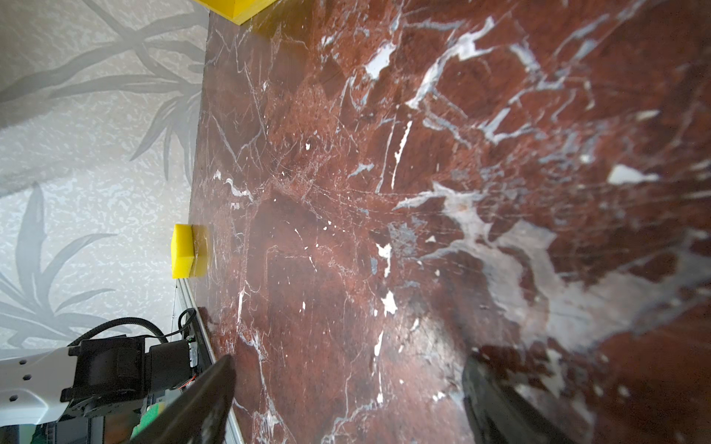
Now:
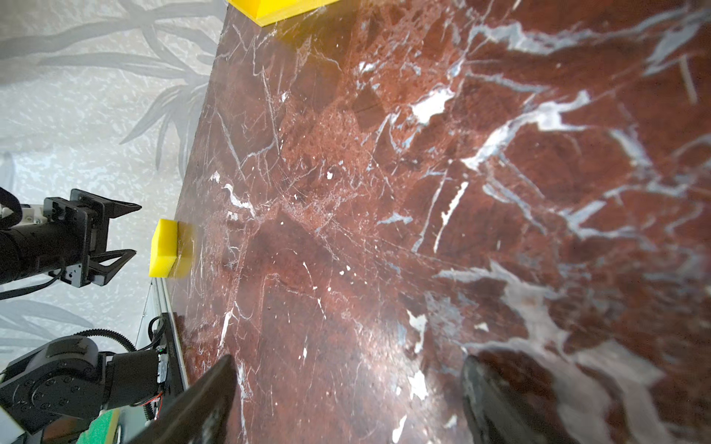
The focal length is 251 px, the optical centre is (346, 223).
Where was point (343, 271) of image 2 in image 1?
[326, 226]
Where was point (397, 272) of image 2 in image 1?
[366, 214]
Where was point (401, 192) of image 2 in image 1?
[363, 144]
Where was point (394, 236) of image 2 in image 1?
[361, 185]
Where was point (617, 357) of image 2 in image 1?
[525, 232]
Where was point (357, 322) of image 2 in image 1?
[340, 266]
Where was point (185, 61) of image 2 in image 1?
[177, 73]
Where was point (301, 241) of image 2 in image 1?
[291, 211]
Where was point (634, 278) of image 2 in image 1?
[532, 165]
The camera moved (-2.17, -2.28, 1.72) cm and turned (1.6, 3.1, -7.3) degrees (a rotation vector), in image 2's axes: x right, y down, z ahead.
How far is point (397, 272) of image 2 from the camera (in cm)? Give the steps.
Match in image 1: (366, 214)
Lens distortion: small
Without the rotation = (366, 214) rotated by (-1.6, -3.1, 7.3) degrees = (353, 223)
Shift in y = 223 − 272 = -49 px
Pixels from centre = 223 − 223 = 0 px
Depth = (focal length × move down − pixels from centre × move ahead) ÷ shift = (251 × (-2.28) − 0 × 1.72) ÷ (-49) = (-572.28 − 0) ÷ (-49) = -572.28 ÷ (-49) = 11.7 cm
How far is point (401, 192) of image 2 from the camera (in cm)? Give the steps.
Match in image 1: (363, 144)
Lens distortion: small
Without the rotation = (363, 144) rotated by (-1.6, -3.1, 7.3) degrees = (359, 154)
Shift in x = 359 − 401 = -42 px
Pixels from centre = 359 − 346 = 13 px
Depth = (focal length × move right − pixels from centre × move ahead) ÷ shift = (251 × (-2.17) − 13 × 1.72) ÷ (-42) = (-544.67 − 22.36) ÷ (-42) = -567.03 ÷ (-42) = 13.5 cm
